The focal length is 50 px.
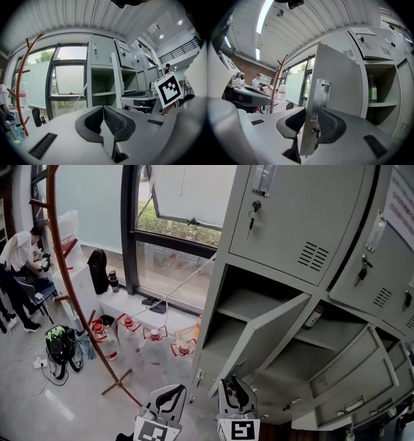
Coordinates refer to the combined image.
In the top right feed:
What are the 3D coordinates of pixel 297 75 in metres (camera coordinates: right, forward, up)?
(-0.651, 2.084, 0.339)

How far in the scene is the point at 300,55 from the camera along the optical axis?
1792 millimetres

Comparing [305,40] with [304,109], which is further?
[305,40]

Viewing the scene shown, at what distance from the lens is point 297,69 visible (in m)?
2.24

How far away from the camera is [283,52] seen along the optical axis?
2004 millimetres

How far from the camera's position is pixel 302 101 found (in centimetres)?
148.0

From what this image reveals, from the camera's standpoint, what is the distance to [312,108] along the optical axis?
0.358ft

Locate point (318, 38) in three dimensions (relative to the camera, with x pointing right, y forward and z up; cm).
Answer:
(19.8, 113.3, 132.7)

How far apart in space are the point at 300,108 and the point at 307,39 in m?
2.04

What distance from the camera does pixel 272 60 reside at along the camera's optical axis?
2.65 metres

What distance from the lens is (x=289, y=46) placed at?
1.69 metres

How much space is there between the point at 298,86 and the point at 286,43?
1.82m

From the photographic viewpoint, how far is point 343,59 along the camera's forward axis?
15.1 cm

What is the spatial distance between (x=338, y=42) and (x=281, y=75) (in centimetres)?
389.8

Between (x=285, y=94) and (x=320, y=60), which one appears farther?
(x=285, y=94)

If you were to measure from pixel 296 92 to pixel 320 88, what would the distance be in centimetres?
187.8

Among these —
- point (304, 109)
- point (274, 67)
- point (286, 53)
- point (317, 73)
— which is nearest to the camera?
point (304, 109)
